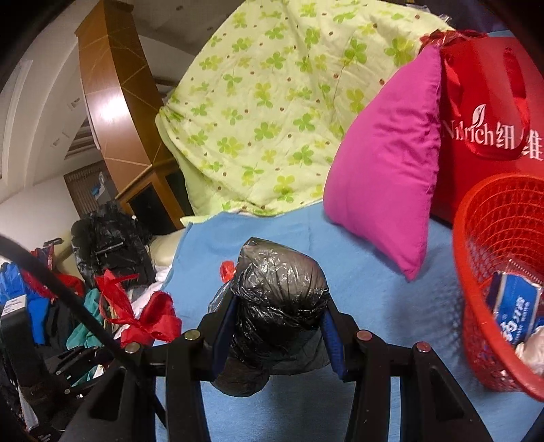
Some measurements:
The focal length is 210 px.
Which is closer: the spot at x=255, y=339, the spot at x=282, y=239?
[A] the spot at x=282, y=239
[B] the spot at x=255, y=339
[B]
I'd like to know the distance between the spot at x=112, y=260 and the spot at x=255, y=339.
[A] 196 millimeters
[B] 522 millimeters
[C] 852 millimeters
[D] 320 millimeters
[C]
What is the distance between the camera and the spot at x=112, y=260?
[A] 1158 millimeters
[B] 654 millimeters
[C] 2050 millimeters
[B]
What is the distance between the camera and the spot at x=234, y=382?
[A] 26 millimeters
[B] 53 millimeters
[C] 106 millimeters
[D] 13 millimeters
[C]
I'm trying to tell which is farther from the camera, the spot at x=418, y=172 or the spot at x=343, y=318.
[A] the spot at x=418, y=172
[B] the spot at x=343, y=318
[A]
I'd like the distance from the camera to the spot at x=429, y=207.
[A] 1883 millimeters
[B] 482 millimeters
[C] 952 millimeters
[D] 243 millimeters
[D]
